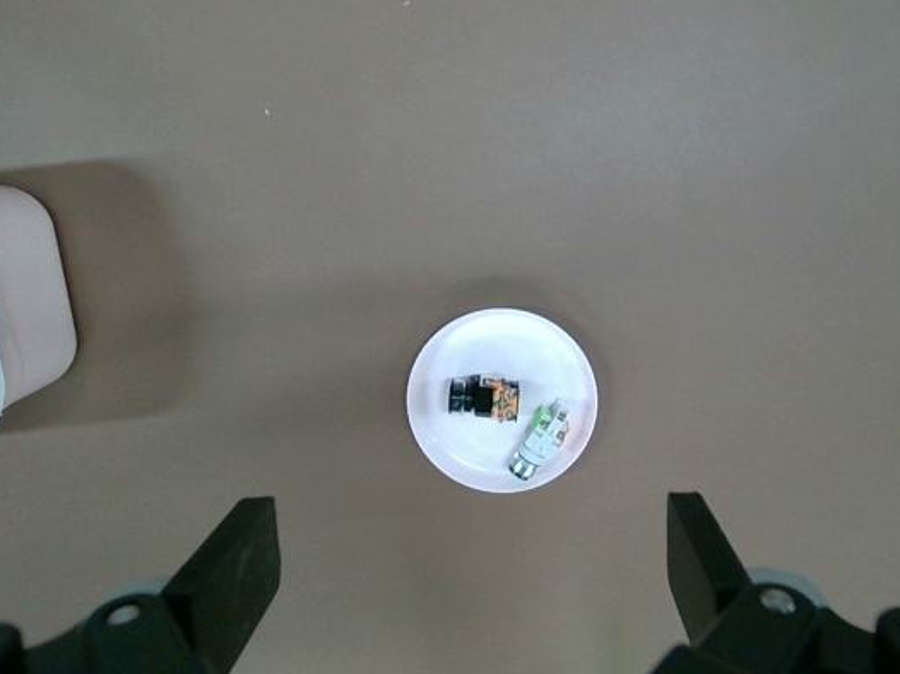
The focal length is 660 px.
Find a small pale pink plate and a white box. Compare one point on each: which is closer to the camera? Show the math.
Small pale pink plate: pixel (462, 452), depth ~ 65.9 cm
White box: pixel (7, 317), depth ~ 55.0 cm
Depths: 55.0 < 65.9
Answer: white box
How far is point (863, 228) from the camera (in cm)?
62.9
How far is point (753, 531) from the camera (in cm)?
66.8
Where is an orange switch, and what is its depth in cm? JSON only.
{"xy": [481, 397], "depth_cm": 63.4}
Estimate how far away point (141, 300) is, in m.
0.652
